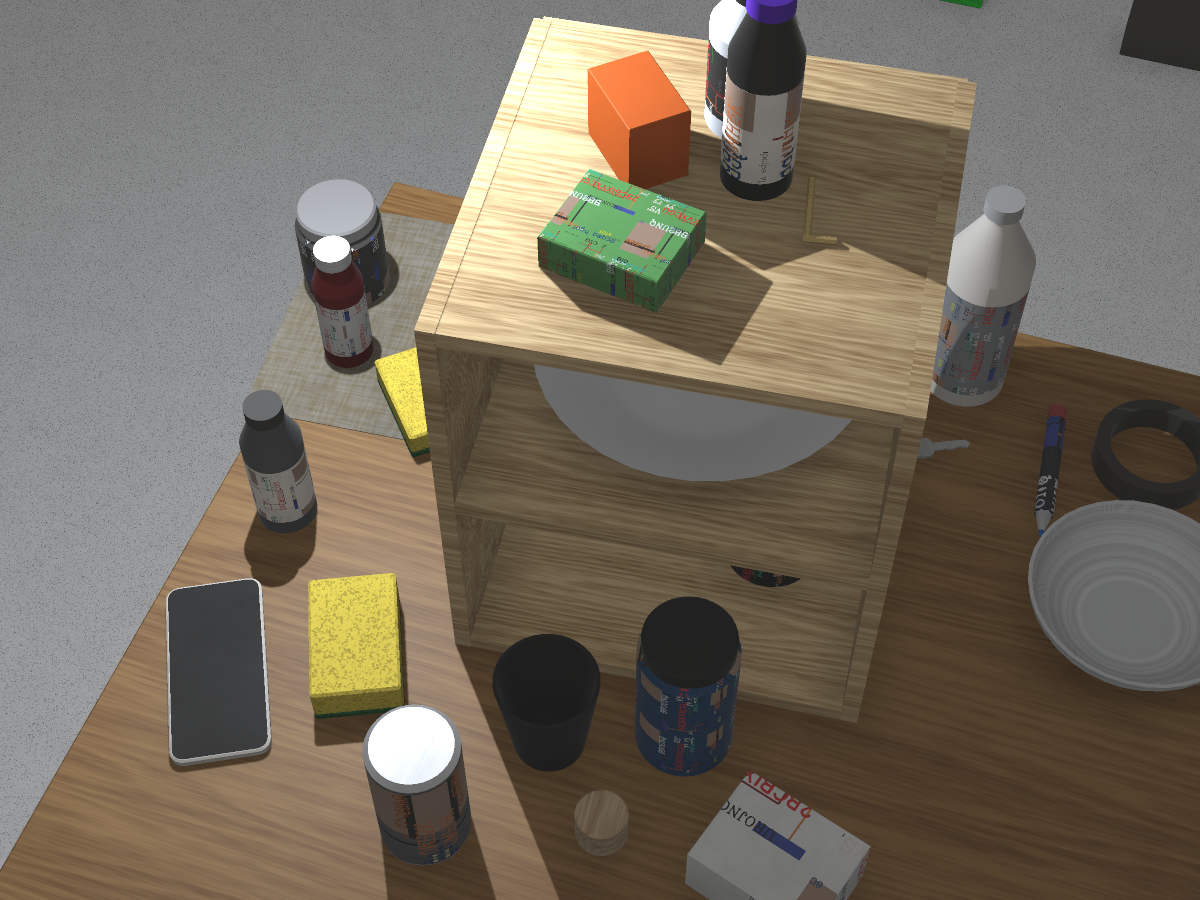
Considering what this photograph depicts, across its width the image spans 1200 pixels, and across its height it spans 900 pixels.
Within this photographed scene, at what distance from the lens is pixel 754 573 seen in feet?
4.552

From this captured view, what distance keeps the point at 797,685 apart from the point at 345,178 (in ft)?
4.853

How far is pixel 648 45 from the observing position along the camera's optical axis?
49.32 inches

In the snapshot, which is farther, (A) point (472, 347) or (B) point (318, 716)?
(B) point (318, 716)

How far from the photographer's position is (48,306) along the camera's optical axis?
2.465 m

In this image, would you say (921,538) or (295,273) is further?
(295,273)

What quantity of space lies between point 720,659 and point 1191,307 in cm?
147.6

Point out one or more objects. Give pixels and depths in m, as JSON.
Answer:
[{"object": "bottle", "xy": [762, 101], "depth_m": 1.093}, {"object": "box", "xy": [773, 850], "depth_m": 1.231}]

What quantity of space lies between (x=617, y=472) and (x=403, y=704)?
0.258 m

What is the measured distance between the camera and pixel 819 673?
1357 millimetres

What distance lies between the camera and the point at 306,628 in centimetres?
139.9

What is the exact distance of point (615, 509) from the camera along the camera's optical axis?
1.232m

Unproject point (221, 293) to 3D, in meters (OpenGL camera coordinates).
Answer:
(-0.522, 0.216, -2.478)

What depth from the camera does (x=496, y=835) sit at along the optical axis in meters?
1.293

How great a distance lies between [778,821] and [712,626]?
5.69 inches

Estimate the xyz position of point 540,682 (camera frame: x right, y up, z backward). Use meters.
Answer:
(-0.044, -0.172, -1.328)

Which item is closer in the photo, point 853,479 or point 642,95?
point 642,95

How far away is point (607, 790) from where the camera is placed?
1.281m
